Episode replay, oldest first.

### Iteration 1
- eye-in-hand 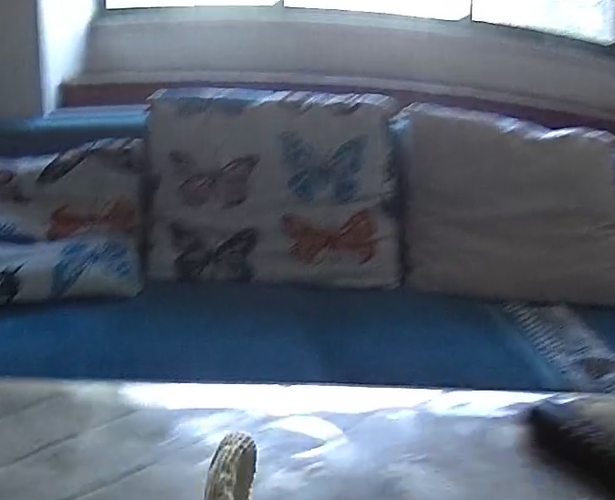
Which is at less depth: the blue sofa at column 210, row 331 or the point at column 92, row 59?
the blue sofa at column 210, row 331
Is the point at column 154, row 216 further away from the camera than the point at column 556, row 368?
yes
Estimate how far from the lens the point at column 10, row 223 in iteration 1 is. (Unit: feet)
5.2 feet

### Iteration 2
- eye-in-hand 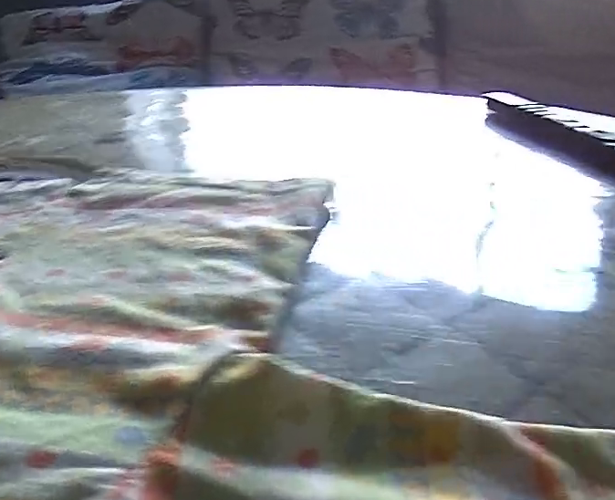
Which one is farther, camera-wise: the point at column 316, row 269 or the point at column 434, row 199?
the point at column 434, row 199
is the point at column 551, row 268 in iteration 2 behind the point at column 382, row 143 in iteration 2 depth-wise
no
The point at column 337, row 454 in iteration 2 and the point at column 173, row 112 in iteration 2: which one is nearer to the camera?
the point at column 337, row 454 in iteration 2
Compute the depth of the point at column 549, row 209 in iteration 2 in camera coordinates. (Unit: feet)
1.4 feet
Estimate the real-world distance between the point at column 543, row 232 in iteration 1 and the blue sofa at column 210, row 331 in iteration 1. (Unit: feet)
2.9 feet
